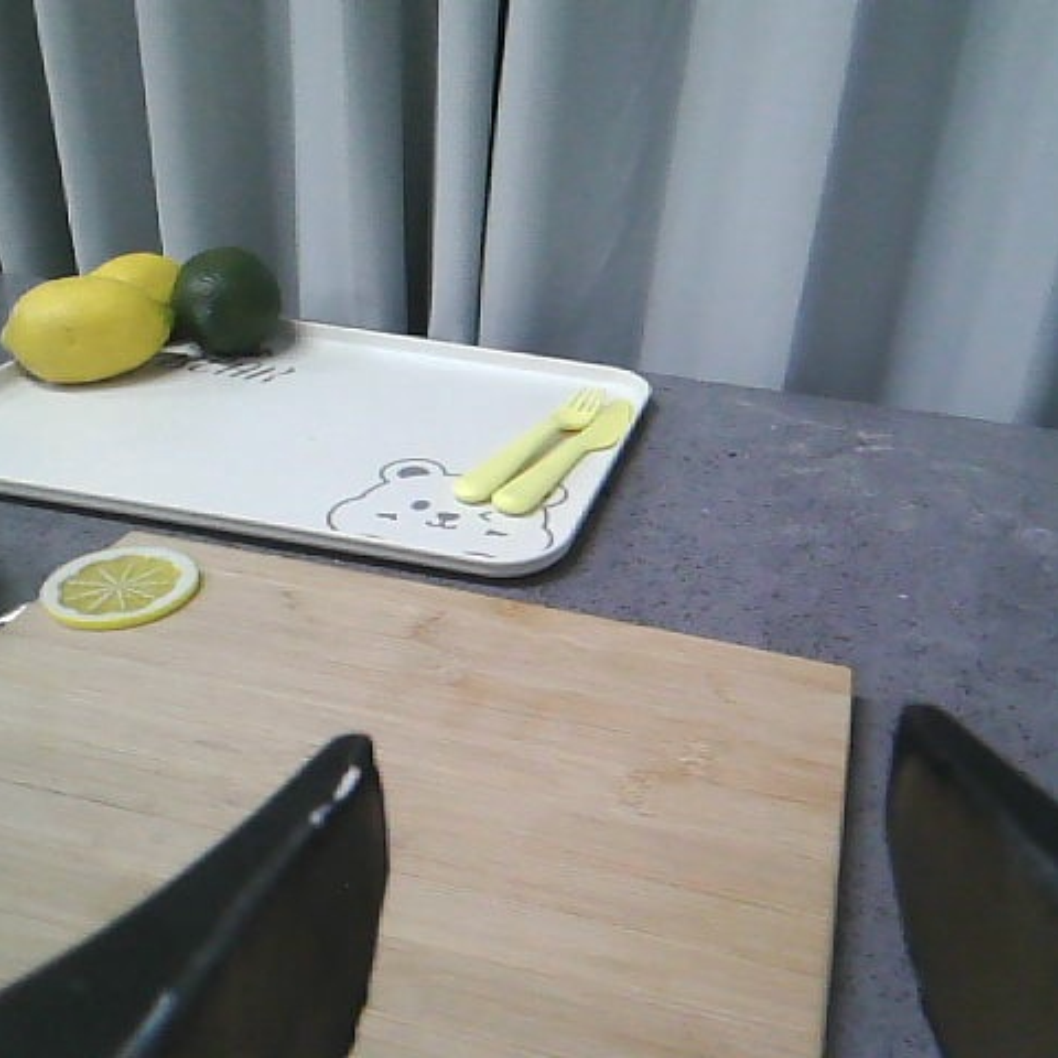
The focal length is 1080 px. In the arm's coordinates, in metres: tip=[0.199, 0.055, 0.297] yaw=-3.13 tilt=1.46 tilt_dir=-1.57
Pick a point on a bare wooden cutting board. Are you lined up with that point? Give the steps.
Bare wooden cutting board: pixel (499, 772)
Spot straight below the gripper: below the picture
Offset right in the picture ≈ -0.042 m
Offset up in the picture ≈ 0.200 m
Picture right, in the arm's axes = (cos(yaw), sin(yaw)) = (cos(-3.13), sin(-3.13)) = (-1.000, -0.012)
Picture up, in the arm's axes = (-sin(yaw), cos(yaw)) = (0.012, -1.000)
Move = offset right * picture right + offset up * picture up = -0.042 * (-1.000, -0.012) + 0.200 * (0.012, -1.000) = (0.044, -0.199) m
Goal = tip + move = (0.199, 0.055) + (0.044, -0.199) = (0.243, -0.144) m
Distance to move = sqrt(0.044^2 + (-0.199)^2) = 0.204 m
Lined up (within 0.02 m)? 0.204 >= 0.02, so no
